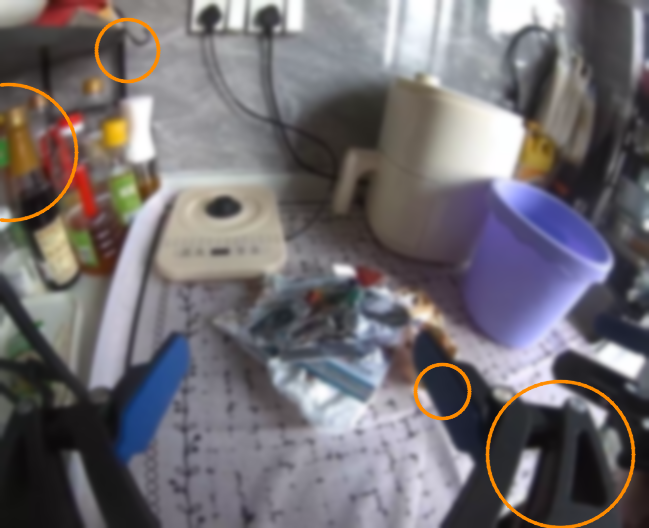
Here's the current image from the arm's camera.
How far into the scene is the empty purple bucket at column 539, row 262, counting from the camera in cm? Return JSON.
{"estimate_cm": 25.0}
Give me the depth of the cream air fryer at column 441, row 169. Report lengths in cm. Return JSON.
{"estimate_cm": 35.5}
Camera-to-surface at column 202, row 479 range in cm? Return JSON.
{"estimate_cm": 18.5}
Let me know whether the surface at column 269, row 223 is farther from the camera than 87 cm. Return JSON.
{"estimate": false}
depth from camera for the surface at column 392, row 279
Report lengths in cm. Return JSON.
{"estimate_cm": 41.6}
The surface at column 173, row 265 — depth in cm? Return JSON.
{"estimate_cm": 33.3}
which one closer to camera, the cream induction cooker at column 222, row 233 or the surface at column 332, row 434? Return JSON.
{"estimate": "surface at column 332, row 434"}
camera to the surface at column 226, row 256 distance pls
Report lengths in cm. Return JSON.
{"estimate_cm": 36.3}
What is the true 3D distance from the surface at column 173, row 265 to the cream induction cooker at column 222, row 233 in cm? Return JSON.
{"estimate_cm": 9.1}
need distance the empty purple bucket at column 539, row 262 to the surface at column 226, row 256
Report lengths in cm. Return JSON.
{"estimate_cm": 36.2}
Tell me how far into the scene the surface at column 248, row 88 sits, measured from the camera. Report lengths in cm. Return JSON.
{"estimate_cm": 42.1}
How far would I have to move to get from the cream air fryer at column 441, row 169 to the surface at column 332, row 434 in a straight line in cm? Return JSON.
{"estimate_cm": 33.0}
